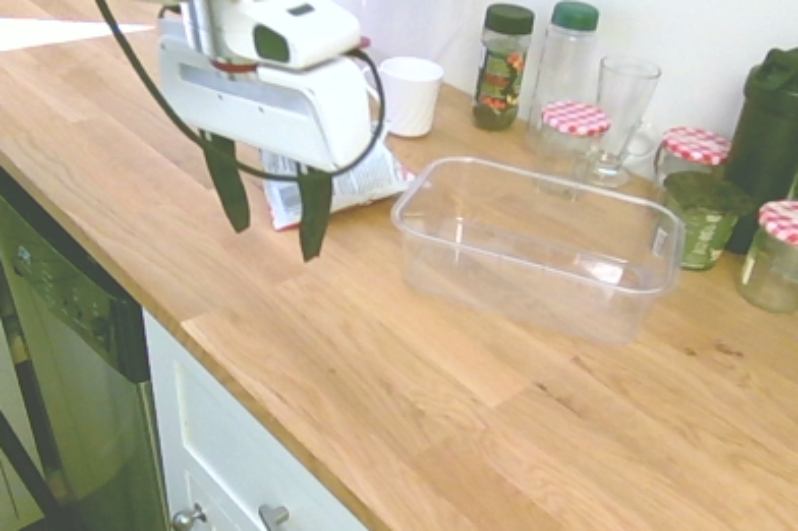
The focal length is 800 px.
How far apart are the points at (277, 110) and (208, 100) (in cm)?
7.8
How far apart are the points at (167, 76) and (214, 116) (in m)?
0.055
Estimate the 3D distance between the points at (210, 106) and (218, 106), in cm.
1.0
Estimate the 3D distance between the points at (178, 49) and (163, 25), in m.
0.036
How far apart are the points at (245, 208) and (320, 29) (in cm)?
21.4
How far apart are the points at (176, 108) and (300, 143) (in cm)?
14.1
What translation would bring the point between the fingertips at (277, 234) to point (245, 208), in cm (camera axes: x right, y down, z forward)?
-3.1, -2.5, 1.3
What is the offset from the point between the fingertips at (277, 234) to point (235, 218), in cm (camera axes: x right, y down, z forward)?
-3.9, -1.5, 0.7
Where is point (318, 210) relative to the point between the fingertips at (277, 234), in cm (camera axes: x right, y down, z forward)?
4.2, -1.4, -5.2
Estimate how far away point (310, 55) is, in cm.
53.4
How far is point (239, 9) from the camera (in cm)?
53.8
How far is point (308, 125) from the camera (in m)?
0.578
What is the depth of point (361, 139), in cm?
58.5
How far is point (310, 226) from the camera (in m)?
0.646
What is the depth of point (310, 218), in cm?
64.0
